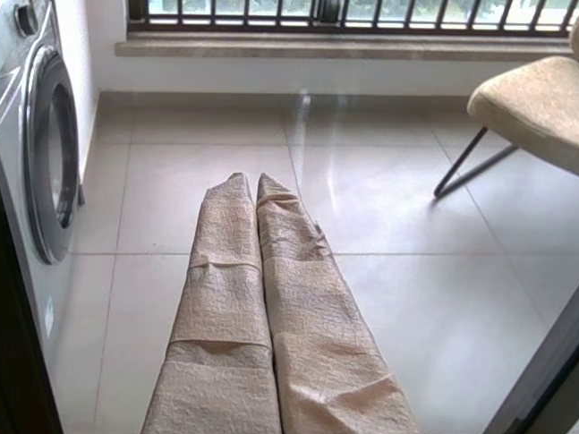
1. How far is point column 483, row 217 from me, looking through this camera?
about 201.9 centimeters
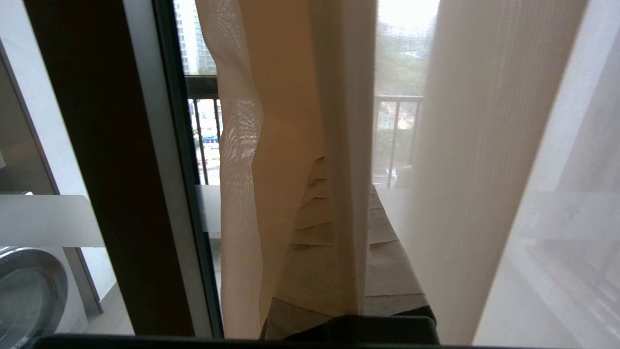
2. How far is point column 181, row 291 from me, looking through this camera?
about 41.2 centimeters
